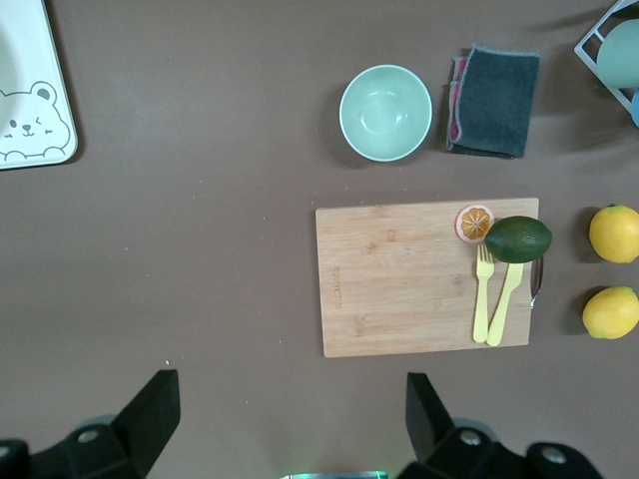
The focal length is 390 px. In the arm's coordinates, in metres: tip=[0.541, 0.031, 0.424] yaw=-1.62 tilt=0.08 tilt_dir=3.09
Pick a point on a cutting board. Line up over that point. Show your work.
Cutting board: pixel (397, 279)
Going straight down, the gripper lands at: (311, 226)
Offset right in the picture ≈ 0.129 m
Offset up in the picture ≈ -0.082 m
Picture right, in the arm's axes = (cos(yaw), sin(yaw)) = (cos(-1.62), sin(-1.62)) = (-0.049, -0.999)
Picture up, in the arm's axes = (-sin(yaw), cos(yaw)) = (0.999, -0.049)
Move = offset right · picture right + offset up · picture up = 0.129 · (-0.049, -0.999) + (-0.082) · (0.999, -0.049) = (-0.088, -0.125) m
Goal = tip + move = (0.541, 0.031) + (-0.088, -0.125) = (0.453, -0.094) m
Distance to move = √((-0.088)² + (-0.125)²) = 0.153 m
Already lined up (within 0.02 m)? 0.153 ≥ 0.02, so no
